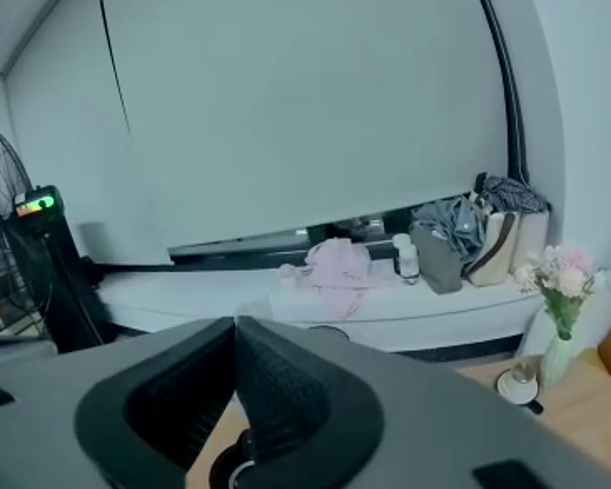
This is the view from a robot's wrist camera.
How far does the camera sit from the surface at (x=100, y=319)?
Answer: The camera is 133.6 cm from the surface at (x=100, y=319).
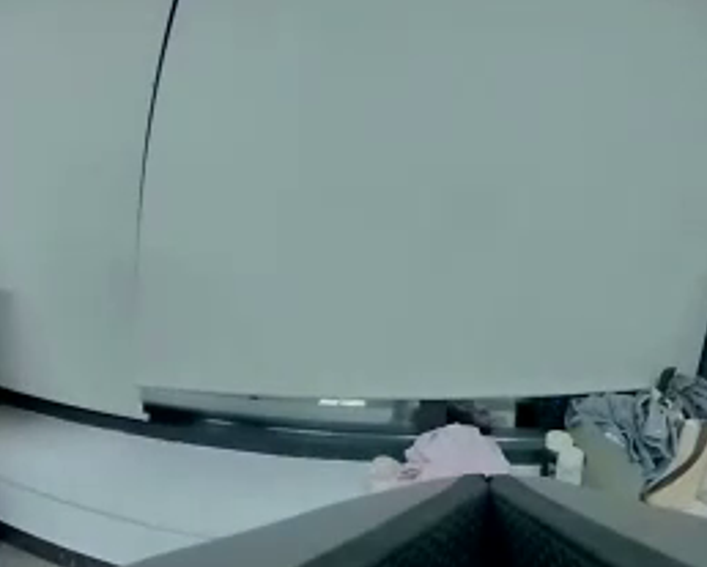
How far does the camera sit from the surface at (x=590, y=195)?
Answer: The camera is 91.6 cm from the surface at (x=590, y=195).
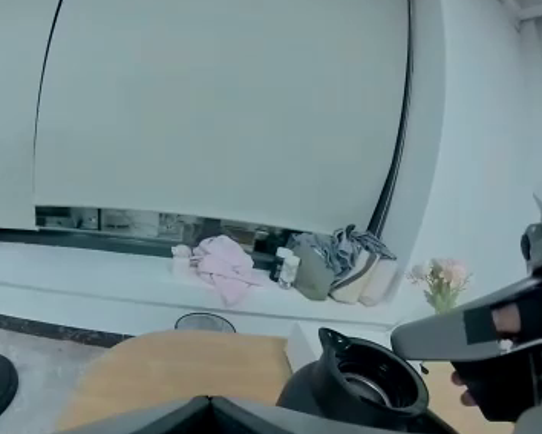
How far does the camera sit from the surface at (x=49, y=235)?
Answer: The camera is 84.1 cm from the surface at (x=49, y=235).
